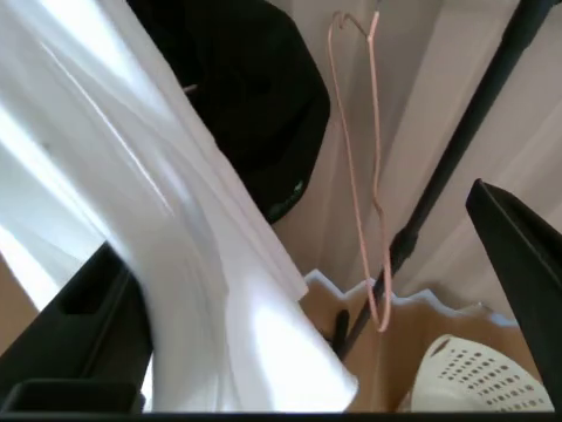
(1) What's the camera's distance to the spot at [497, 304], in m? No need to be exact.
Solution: about 1.21m
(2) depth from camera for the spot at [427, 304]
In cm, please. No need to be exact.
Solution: about 136cm
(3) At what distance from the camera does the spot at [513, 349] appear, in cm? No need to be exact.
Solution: about 128cm
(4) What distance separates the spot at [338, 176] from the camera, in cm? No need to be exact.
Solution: about 93cm
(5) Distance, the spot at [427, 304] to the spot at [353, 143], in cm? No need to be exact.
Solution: about 83cm
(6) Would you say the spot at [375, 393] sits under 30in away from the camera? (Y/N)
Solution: N
